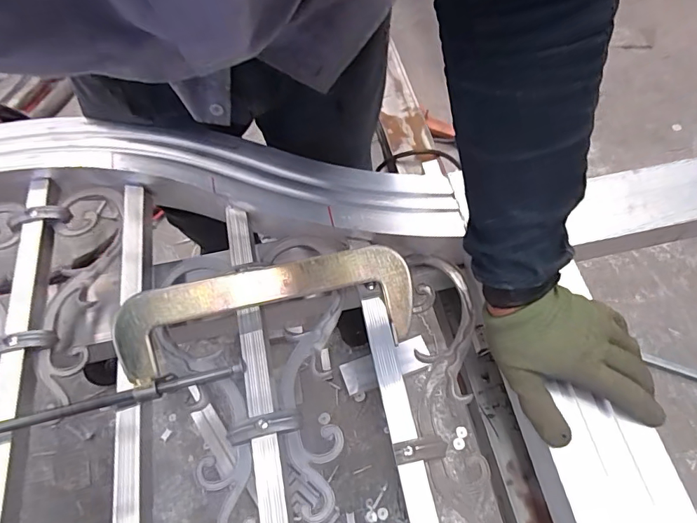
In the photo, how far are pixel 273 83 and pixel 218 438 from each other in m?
0.82

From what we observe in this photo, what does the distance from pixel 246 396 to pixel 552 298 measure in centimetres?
32.1

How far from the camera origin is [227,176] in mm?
605

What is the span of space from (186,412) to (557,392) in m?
0.90

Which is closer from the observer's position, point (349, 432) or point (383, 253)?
point (383, 253)

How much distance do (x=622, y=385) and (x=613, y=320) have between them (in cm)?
6.4

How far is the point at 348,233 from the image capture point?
55.3cm

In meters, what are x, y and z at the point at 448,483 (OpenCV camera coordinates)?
(0.097, 0.215, 0.413)

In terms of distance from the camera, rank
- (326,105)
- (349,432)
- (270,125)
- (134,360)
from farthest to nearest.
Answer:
(349,432)
(270,125)
(326,105)
(134,360)

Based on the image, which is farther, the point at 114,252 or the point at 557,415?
the point at 114,252

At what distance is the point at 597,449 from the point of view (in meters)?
0.38

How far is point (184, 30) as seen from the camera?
276mm

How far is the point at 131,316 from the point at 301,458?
234 millimetres

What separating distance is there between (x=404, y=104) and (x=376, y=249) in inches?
17.53

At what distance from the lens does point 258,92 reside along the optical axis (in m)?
0.55

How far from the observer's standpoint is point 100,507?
3.227ft

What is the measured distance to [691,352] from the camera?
100.9 cm

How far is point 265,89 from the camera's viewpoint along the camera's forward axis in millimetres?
550

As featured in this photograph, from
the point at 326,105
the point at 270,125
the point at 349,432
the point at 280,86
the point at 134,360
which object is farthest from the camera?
the point at 349,432

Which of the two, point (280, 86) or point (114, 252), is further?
point (114, 252)

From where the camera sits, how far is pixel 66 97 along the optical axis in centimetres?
178.0

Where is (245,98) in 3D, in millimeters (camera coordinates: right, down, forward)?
(-117, -186, 561)

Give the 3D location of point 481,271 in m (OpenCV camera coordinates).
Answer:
(0.120, 0.010, 0.397)
